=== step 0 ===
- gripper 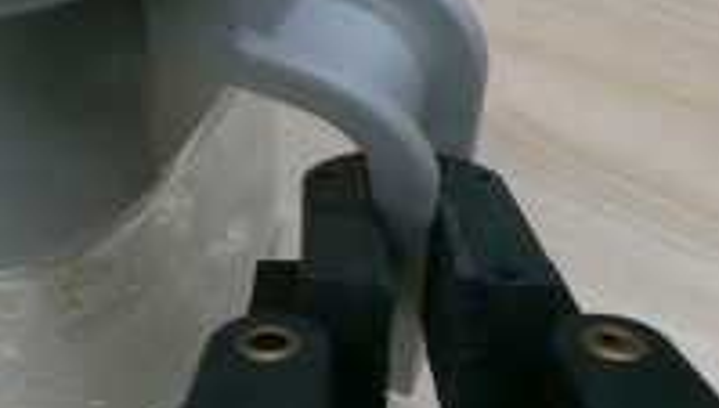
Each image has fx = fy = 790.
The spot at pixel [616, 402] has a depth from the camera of 0.07 m.
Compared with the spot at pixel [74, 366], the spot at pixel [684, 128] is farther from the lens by 0.07 m.
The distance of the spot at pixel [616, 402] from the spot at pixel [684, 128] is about 0.15 m.
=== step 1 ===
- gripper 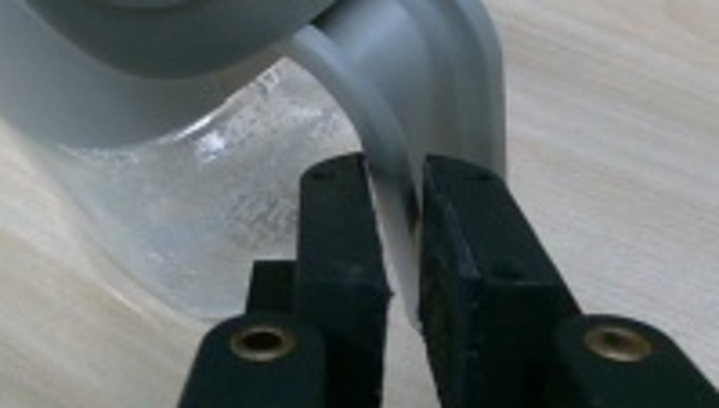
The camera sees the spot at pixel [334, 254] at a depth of 0.08 m.
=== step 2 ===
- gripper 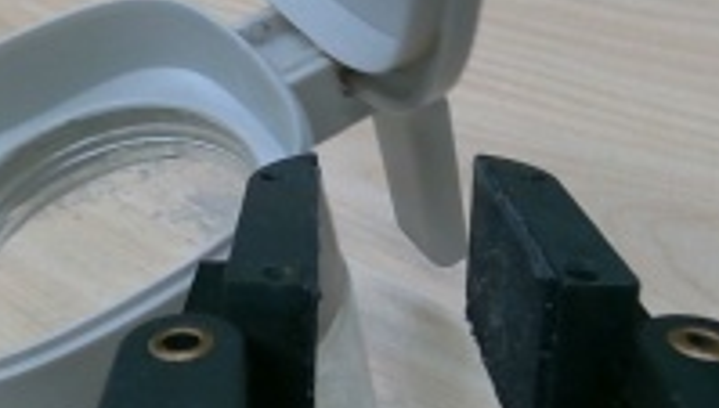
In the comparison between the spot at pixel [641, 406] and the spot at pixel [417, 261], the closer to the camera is the spot at pixel [641, 406].
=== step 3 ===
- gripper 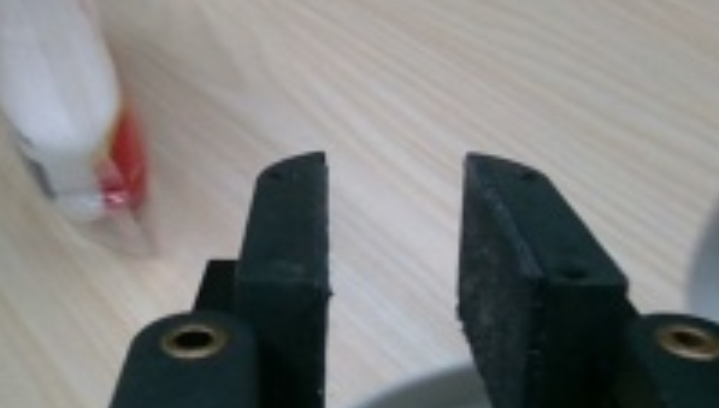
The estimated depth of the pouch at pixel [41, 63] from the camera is 0.23 m.
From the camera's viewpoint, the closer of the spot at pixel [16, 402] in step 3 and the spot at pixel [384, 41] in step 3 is the spot at pixel [16, 402] in step 3.
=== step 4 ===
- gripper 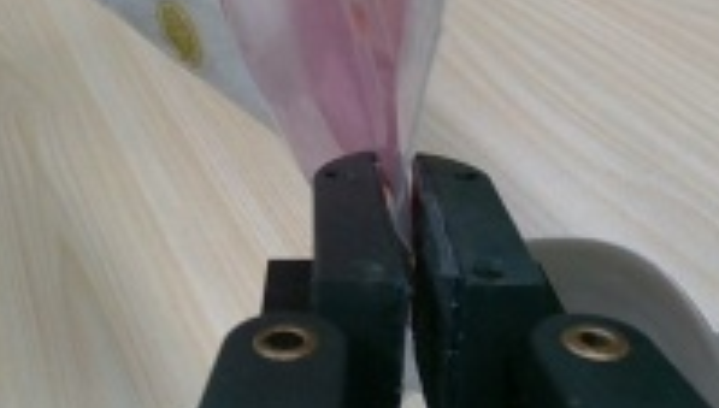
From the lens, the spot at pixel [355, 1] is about 0.11 m away.
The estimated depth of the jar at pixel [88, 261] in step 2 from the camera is 0.24 m.
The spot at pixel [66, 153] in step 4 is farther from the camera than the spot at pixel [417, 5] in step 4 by 0.26 m.
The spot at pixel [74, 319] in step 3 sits 0.28 m from the camera.
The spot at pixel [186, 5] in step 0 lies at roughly 0.07 m from the camera.
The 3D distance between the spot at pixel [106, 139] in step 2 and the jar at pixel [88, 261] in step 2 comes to 0.09 m.
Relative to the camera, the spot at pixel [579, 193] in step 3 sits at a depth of 0.32 m.
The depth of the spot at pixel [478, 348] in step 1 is 0.08 m.
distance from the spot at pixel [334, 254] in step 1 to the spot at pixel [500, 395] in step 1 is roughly 0.02 m
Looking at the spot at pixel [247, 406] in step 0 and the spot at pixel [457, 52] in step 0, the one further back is the spot at pixel [457, 52] in step 0.
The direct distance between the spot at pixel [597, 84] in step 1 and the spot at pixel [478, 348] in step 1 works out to 0.14 m.
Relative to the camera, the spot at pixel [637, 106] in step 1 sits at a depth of 0.19 m.
